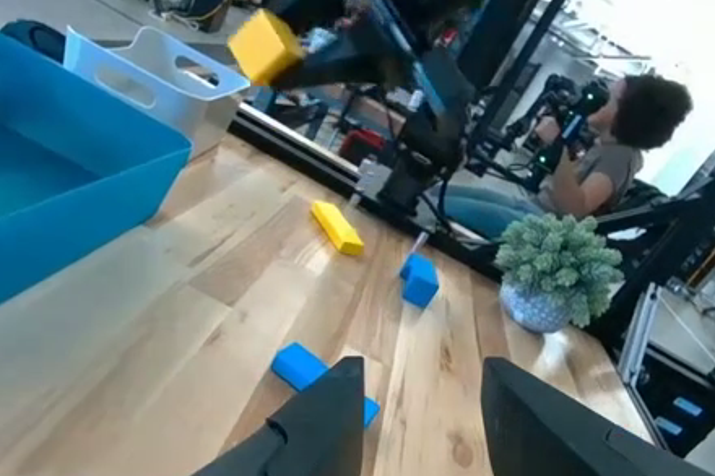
Input: Does dragging the teal bin at <20, 166> rightward take it away from the middle of the image?
[A] no
[B] yes
Output: [A]
Input: To tow the teal bin at <20, 166> closer to the centre of the photo, which side of it should the rope be tied to, right or left?
[A] left
[B] right
Output: [B]
